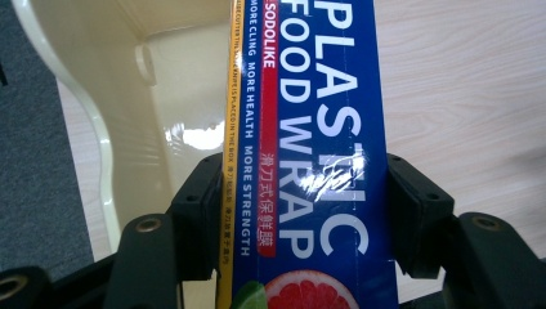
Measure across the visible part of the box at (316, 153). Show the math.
Actual span ≈ 5.2 cm
Edge pixels: (224, 153), (385, 153)
Span in the image = 385 − 224 = 161 px
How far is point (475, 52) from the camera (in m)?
0.43
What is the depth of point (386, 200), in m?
0.09
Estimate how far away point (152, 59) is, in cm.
37.1
